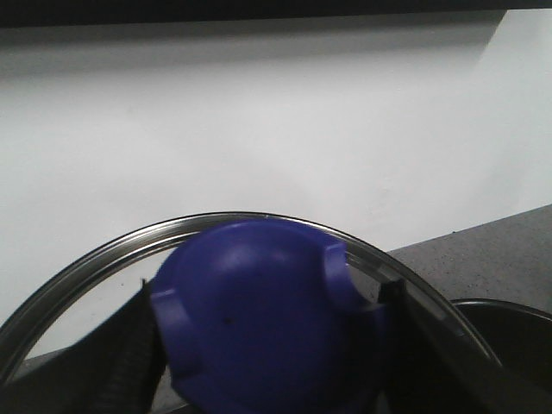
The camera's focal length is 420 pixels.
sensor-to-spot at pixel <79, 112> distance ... 30 cm.
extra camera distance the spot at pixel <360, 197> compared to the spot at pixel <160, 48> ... 17 cm.
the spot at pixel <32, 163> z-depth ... 30 cm.
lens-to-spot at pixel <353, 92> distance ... 40 cm.
